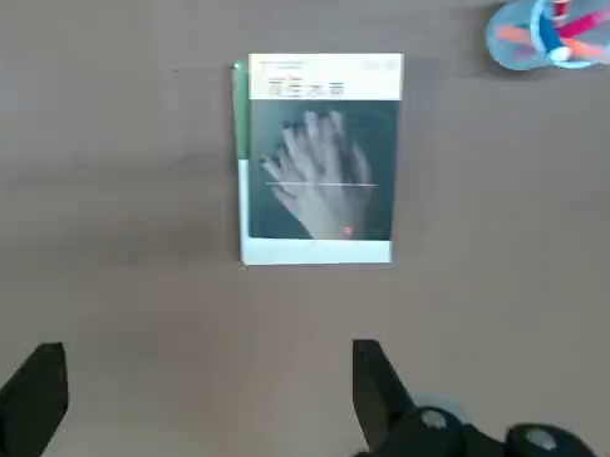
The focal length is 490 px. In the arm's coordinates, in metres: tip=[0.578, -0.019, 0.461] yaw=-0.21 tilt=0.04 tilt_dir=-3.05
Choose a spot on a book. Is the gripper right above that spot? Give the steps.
Book: at (315, 114)
Where the gripper would land: (249, 174)
Offset right in the image: about 0.074 m
Offset up in the image: about 0.068 m
Image right, in the arm's axes = (cos(yaw), sin(yaw)) = (cos(-0.21), sin(-0.21)) = (0.978, -0.208)
Image up, in the arm's axes = (-sin(yaw), cos(yaw)) = (0.208, 0.978)
Move = offset right * image right + offset up * image up = 0.074 * (0.978, -0.208) + 0.068 * (0.208, 0.978) = (0.087, 0.051) m
Goal = tip + move = (0.578, -0.019) + (0.087, 0.051) = (0.665, 0.032) m
Length of the move = sqrt(0.087^2 + 0.051^2) = 0.101 m
Lined up (within 0.02 m)? 0.101 >= 0.02, so no
